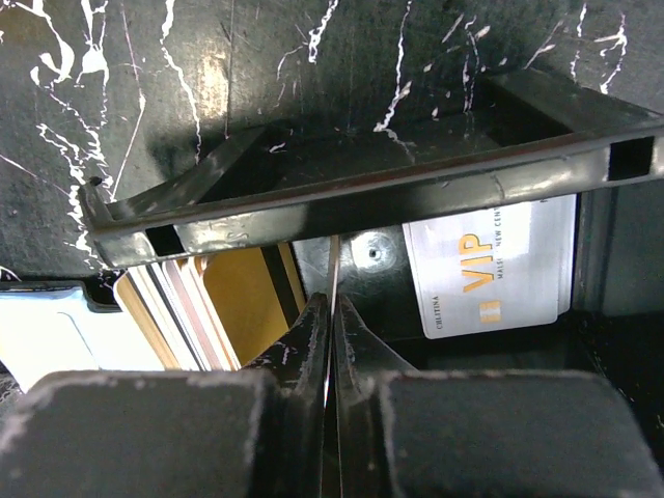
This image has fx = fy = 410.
When the spot at x=558, y=178 and the spot at x=45, y=289 are compared by camera distance, the farther is the spot at x=45, y=289.
The depth of the spot at x=445, y=31 is 12.9 centimetres.
In this image, the depth of the spot at x=444, y=49 is roughly 13.2 centimetres.
The camera is separated from the spot at x=162, y=17 by 13.4 centimetres.
Between the spot at x=558, y=178 and the spot at x=444, y=49, the distance is 8.0 centimetres.
